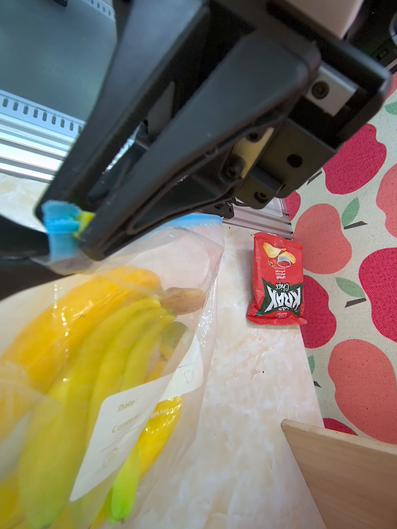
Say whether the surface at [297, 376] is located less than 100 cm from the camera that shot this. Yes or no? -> Yes.
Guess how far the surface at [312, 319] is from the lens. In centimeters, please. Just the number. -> 56.7
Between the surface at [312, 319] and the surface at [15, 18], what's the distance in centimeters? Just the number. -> 80.3
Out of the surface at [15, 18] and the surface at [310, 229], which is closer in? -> surface at [15, 18]
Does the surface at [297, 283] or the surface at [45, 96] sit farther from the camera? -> surface at [297, 283]
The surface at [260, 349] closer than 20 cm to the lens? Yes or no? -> No.
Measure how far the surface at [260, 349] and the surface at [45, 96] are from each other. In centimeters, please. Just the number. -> 55.0
